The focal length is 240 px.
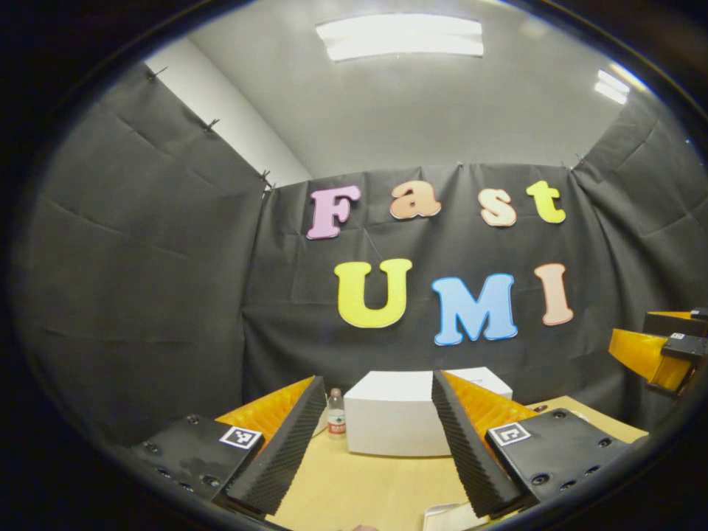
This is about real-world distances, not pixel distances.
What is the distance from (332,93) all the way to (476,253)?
2.419 metres

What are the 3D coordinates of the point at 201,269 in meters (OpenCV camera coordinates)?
(-0.724, 0.018, 0.949)

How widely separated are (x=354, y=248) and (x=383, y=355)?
2.004 ft

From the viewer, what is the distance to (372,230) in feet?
4.000

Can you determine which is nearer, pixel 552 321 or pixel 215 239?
pixel 552 321

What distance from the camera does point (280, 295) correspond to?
3.803 feet

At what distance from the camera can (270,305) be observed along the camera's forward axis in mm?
1145

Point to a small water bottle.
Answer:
(335, 417)

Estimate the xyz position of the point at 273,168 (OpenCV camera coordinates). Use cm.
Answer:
(-97.2, -128.5, 244.7)

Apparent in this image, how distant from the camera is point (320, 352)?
3.310 ft

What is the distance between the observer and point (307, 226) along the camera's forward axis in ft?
4.410

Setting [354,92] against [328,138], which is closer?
[354,92]

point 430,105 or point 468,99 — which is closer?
point 468,99

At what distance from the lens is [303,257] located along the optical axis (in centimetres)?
124.5

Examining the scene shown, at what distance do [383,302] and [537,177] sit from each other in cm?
132.4

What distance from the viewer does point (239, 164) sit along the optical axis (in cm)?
129.8

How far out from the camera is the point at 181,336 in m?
0.755

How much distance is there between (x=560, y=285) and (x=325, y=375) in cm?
121.0
